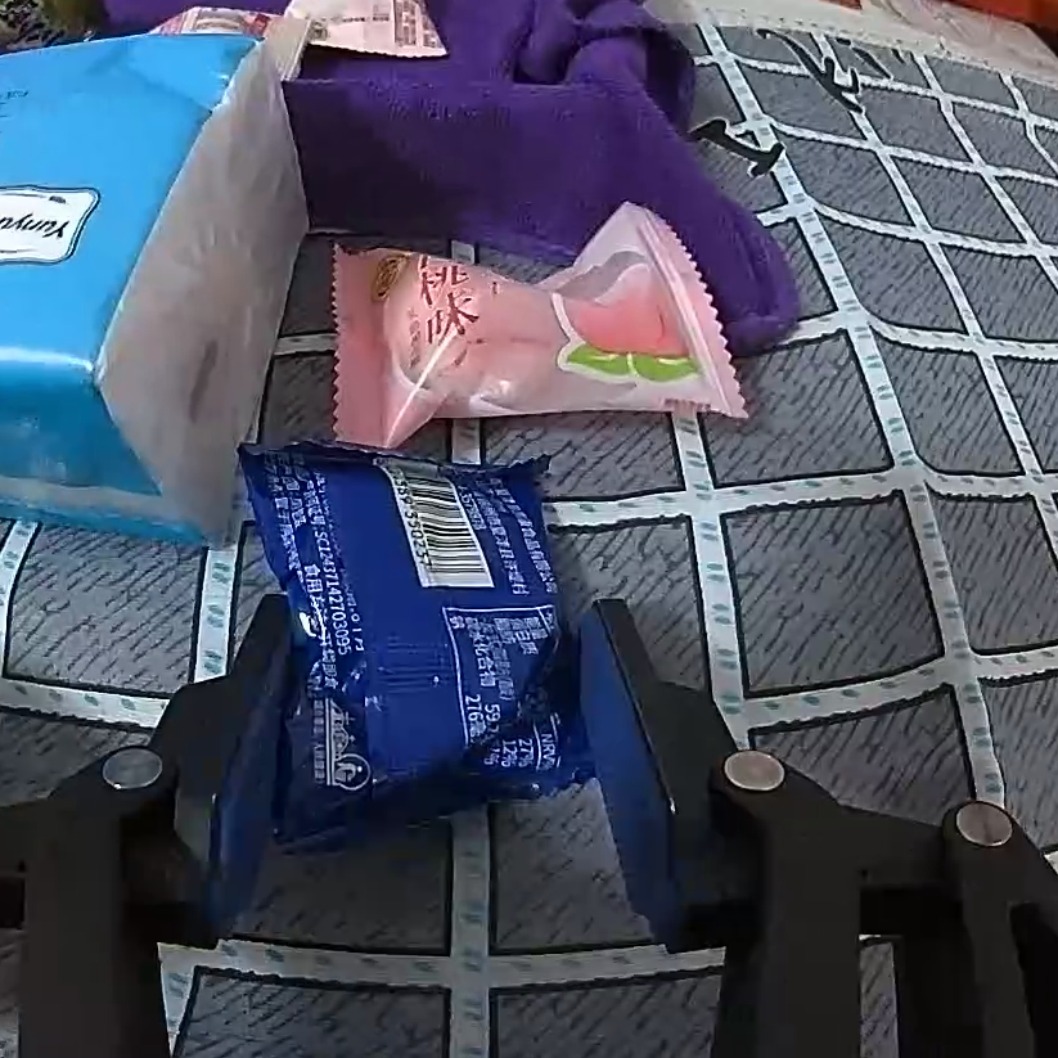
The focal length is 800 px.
(1) If this image loads line by line from the top down, which of the blue snack packet at pixel (x=431, y=701) or the pink peach packet at pixel (x=624, y=329) appears on screen first?
Solution: the pink peach packet
(2) Which of the blue tissue pack at pixel (x=3, y=283) or the blue snack packet at pixel (x=431, y=701) does not have the other one to its left, from the camera's view?
Solution: the blue tissue pack
(3) Suppose someone mistakenly exchanged the positions of the pink peach packet at pixel (x=624, y=329) and the blue tissue pack at pixel (x=3, y=283). Would the blue tissue pack at pixel (x=3, y=283) end up on the right or left of the pink peach packet at pixel (x=624, y=329) from this camera's view?
Solution: right
(4) Suppose a radar at the camera lens pinged once. Would the echo off the pink peach packet at pixel (x=624, y=329) arrive before the echo off the blue tissue pack at pixel (x=3, y=283)?
Solution: no
(5) If depth is the z coordinate along the optical axis, pointing away from the lens, is the depth of the pink peach packet at pixel (x=624, y=329) lower than that of the blue tissue pack at pixel (x=3, y=283)?
Solution: no
(6) To tow the pink peach packet at pixel (x=624, y=329) over to the blue snack packet at pixel (x=431, y=701), which way should the robot drag it, right or left?
Solution: left
